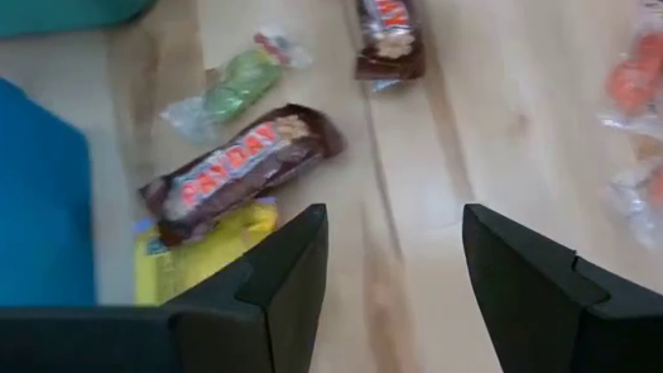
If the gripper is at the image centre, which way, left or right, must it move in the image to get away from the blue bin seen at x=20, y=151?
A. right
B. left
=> A
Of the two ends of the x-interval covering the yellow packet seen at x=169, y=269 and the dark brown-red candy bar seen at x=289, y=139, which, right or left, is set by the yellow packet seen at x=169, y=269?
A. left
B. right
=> A
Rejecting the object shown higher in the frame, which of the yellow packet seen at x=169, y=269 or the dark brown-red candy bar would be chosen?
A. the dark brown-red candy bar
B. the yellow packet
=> B
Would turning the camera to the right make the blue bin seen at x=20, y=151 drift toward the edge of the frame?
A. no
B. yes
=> B
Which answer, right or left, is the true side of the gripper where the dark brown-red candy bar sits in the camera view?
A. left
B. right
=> A
